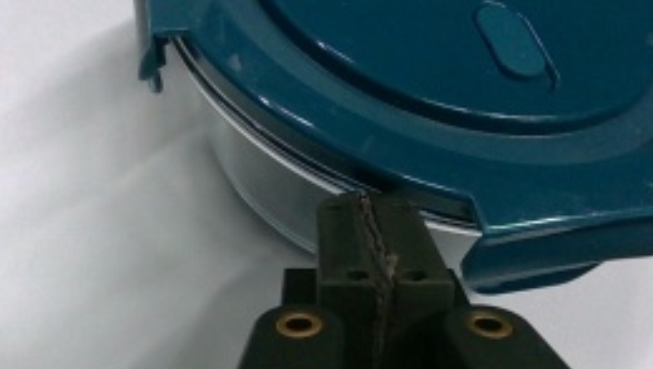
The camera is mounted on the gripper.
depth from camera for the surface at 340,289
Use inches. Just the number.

2.9

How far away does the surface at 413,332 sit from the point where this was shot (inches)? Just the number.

3.0

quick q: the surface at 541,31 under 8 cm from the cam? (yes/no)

No.

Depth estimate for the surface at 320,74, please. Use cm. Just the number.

11.3

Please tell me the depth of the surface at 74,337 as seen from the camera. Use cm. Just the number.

13.5

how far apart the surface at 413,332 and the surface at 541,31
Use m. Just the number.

0.091

